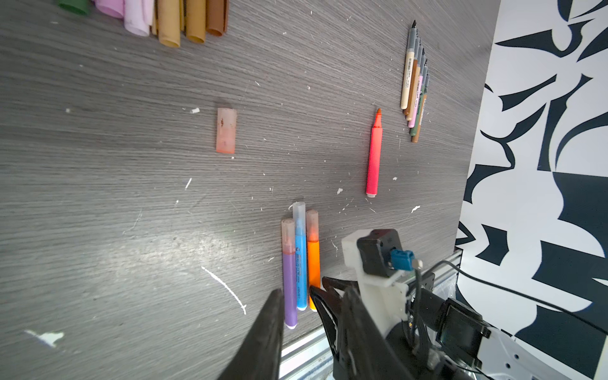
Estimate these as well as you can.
> Which is the closer of the two, the spot at pixel <101, 365> or the spot at pixel <521, 76>? Reply in plain English.
It looks like the spot at pixel <101, 365> is nearer.
> Which is the closer of the two, the spot at pixel <364, 187> or the spot at pixel <328, 310>? Reply in plain English.
It looks like the spot at pixel <328, 310> is nearer.
> Which is the closer of the two, the spot at pixel <330, 223> or the spot at pixel <420, 95>? Reply in plain English.
It looks like the spot at pixel <330, 223> is nearer.
> how far away is the spot at pixel <380, 104> from the camera in this shot
Reply in plain English.
It's roughly 12.6 inches from the lens.
> Based on this photo, what's the distance between the spot at pixel <101, 365> and the spot at pixel <380, 104>? Reply in plain English.
Around 15.5 inches, point to point.
